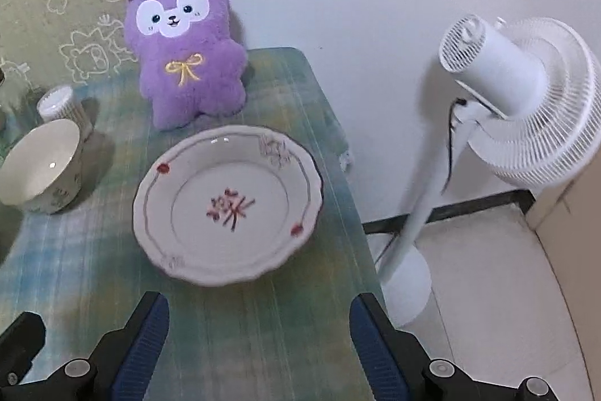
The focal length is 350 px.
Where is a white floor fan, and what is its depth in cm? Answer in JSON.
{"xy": [536, 116], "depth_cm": 36.4}
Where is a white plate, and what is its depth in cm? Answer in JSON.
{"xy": [233, 197], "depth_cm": 33.8}
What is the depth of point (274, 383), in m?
0.242
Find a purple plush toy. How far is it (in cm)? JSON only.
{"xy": [176, 23], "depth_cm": 35.2}
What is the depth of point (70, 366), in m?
0.072
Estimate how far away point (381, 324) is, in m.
0.092
